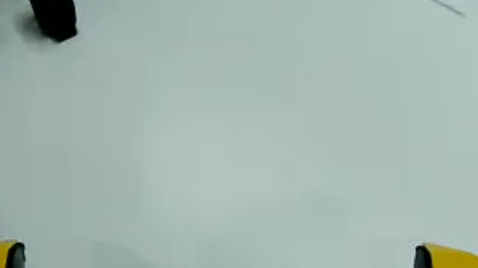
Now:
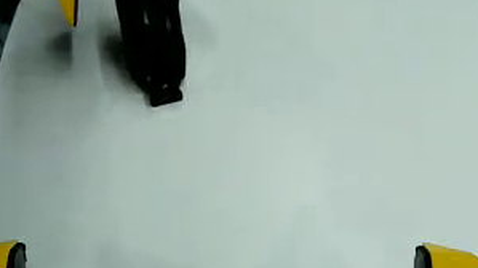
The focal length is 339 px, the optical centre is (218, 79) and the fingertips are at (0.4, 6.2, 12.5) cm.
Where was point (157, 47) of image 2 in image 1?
[56, 8]
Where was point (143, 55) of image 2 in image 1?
[47, 13]
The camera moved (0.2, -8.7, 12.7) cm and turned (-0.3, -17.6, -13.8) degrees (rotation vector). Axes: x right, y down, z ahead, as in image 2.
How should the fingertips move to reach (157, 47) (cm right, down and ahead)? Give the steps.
Match in image 1: (56, 8)
Lens distortion: too large to triangulate
Estimated depth ≈ 23.7 cm
Right of the camera = (x − centre x) × depth ÷ focal length = (157 − 218) × 23.7 ÷ 339 = -4.3 cm
Down from the camera = (y − centre y) × depth ÷ focal length = (47 − 79) × 23.7 ÷ 339 = -2.2 cm
Offset = (right, down, depth) − fingertips = (-4.3, -2.2, 23.7) − (0.4, 6.2, 12.5) = (-4.7, -8.4, 11.2) cm
Is that point where the fingertips would close? no
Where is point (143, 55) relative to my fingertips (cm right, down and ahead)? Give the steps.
Match in image 1: (47, 13)
Lens distortion: too large to triangulate
Estimated depth ≈ 24.0 cm
Right of the camera ≈ -5.5 cm
Down from the camera ≈ -1.8 cm
Offset = (right, down, depth) − fingertips = (-5.5, -1.8, 24.0) − (0.4, 6.2, 12.5) = (-5.9, -8.0, 11.5) cm
Is that point where the fingertips would close? no
